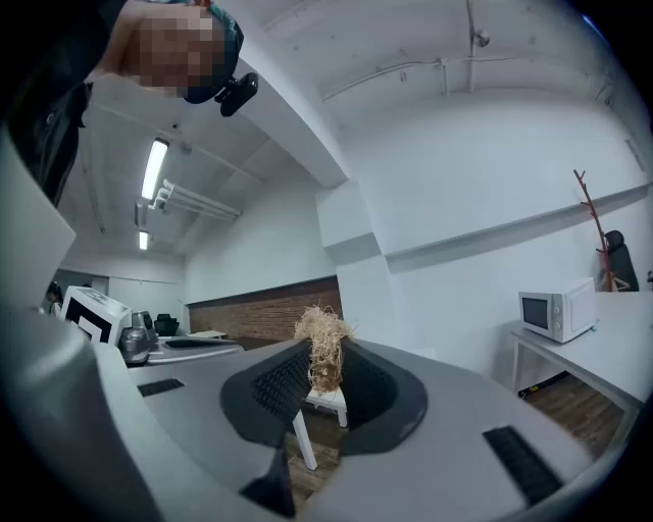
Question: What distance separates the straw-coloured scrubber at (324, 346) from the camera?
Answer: 0.10 meters

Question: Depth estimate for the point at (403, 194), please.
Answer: 1.11 meters

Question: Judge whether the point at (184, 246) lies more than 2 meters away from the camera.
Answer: yes

